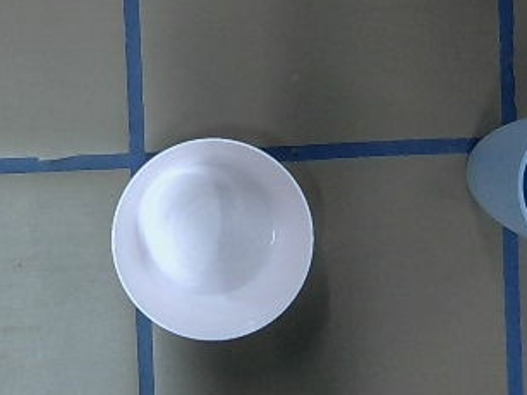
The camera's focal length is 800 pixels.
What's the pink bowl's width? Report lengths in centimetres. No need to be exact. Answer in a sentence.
The pink bowl measures 12 centimeters across.
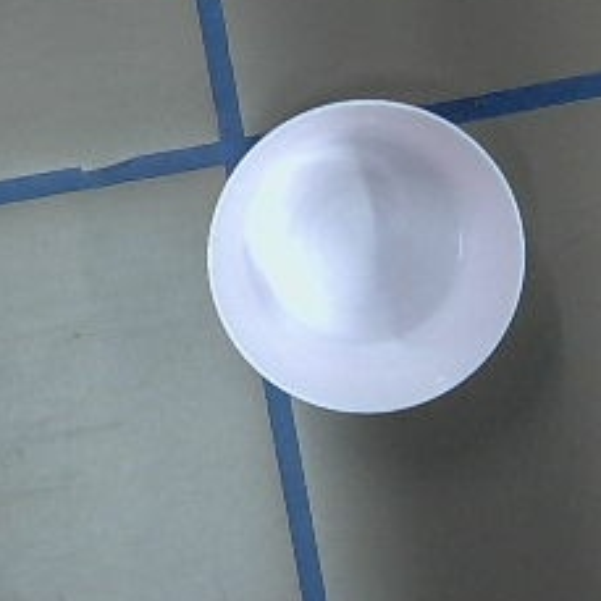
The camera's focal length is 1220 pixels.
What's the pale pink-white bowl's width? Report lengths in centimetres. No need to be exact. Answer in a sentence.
The pale pink-white bowl measures 12 centimeters across.
